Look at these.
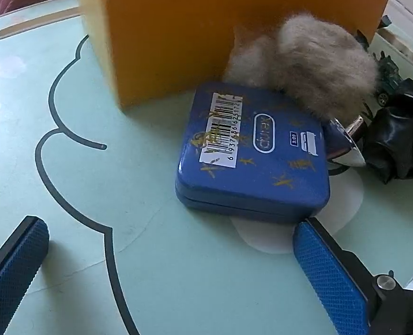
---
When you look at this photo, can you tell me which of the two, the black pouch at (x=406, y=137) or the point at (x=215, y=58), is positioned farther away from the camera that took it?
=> The point at (x=215, y=58)
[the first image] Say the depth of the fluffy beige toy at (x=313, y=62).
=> About 11.8 cm
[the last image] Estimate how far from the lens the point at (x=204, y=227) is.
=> About 12.1 cm
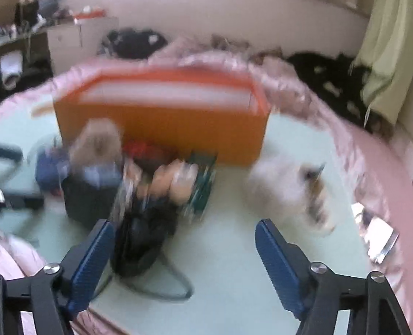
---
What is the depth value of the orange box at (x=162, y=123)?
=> About 21.6 cm
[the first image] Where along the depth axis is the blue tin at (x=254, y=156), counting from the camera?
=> About 11.7 cm
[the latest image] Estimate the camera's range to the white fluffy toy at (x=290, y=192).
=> About 17.0 cm
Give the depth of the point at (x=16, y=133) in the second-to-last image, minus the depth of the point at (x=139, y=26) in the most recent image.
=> -120.0 cm
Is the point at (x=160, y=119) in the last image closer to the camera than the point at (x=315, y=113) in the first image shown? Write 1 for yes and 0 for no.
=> 0
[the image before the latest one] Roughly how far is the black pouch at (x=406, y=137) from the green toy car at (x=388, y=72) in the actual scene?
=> About 8.4 cm
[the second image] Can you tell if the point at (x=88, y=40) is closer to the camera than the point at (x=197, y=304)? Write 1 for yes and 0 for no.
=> 0
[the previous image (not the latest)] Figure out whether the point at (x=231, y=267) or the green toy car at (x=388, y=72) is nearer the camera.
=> The point at (x=231, y=267)
